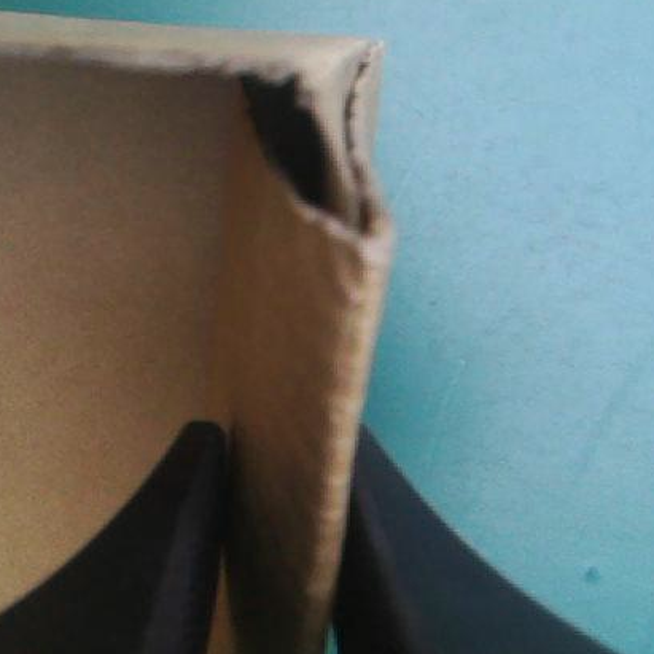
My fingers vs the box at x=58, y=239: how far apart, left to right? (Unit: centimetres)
The left-right offset of the box with respect to the end effector is 5.0 centimetres left.
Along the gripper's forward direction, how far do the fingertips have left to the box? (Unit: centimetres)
Moving straight along its axis, the tool tip reaches the level of the box after 6.9 centimetres.
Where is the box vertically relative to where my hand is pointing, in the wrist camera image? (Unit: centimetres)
In end-effector coordinates, the vertical delta from the gripper's pointing axis to the box is 1.7 centimetres up.
